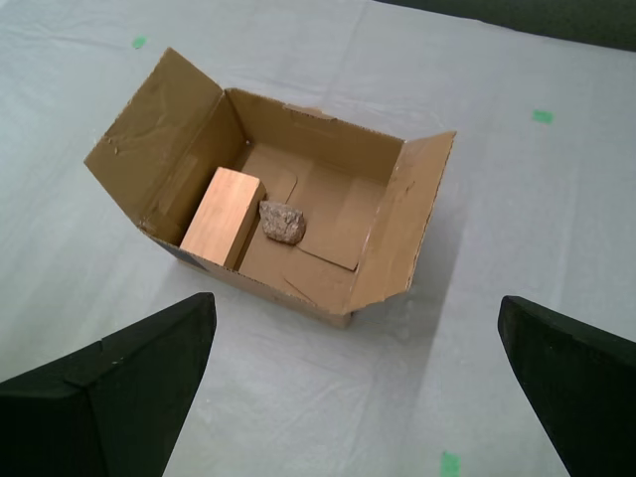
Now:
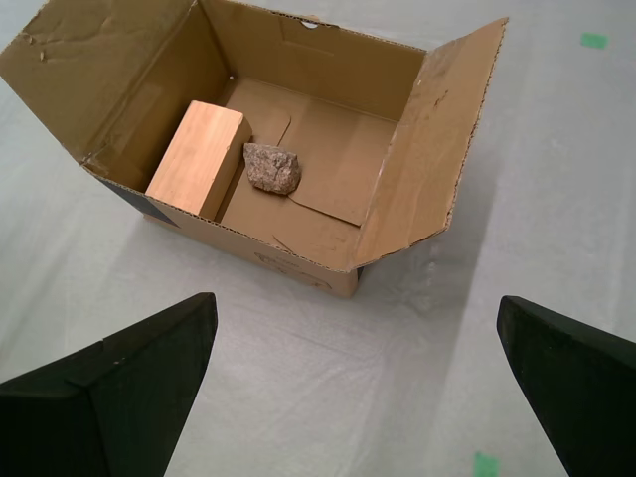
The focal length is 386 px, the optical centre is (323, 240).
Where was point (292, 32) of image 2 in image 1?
[300, 119]
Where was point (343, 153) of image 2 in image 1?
[339, 209]
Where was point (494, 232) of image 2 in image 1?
[460, 275]
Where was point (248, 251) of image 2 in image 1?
[266, 293]
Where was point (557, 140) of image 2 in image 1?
[512, 199]
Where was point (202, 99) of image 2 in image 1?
[226, 166]
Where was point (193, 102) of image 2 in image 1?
[219, 169]
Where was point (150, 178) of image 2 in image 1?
[185, 231]
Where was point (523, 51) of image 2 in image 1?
[486, 123]
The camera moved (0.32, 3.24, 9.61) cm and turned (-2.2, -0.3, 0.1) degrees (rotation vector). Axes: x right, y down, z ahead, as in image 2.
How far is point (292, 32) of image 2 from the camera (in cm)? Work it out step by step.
Match in image 1: (300, 119)
Lens distortion: small
With the camera's turn undone = (300, 119) rotated by (2.2, 0.3, -0.1) degrees = (302, 103)
Parallax in y = 103 - 32 = 71 px
Pixels from centre = 103 - 240 = -137 px
Depth = (focal length * move down - pixels from centre * move ahead) / parallax = (386 * 3.24 - (-137) * 9.61) / 71 = (1250.64 - (-1316.57)) / 71 = 2567.21 / 71 = 36.2 cm
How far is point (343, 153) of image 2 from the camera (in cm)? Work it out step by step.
Match in image 1: (339, 209)
Lens distortion: small
With the camera's turn undone = (339, 209) rotated by (2.2, 0.3, -0.1) degrees = (341, 194)
Parallax in y = 194 - 153 = 41 px
Pixels from centre = 194 - 240 = -46 px
Depth = (focal length * move down - pixels from centre * move ahead) / parallax = (386 * 3.24 - (-46) * 9.61) / 41 = (1250.64 - (-442.06)) / 41 = 1692.7 / 41 = 41.3 cm
